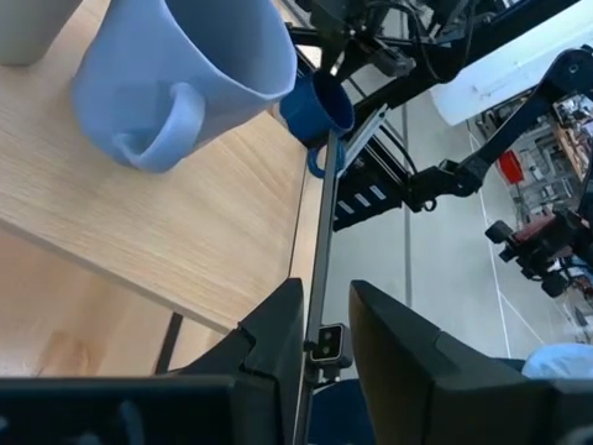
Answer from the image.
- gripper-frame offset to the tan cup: left 14.2 centimetres, then up 7.8 centimetres, then forward 10.4 centimetres
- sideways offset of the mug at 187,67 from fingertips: left 5.3 centimetres
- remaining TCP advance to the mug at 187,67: 7.8 centimetres
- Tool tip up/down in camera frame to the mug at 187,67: up
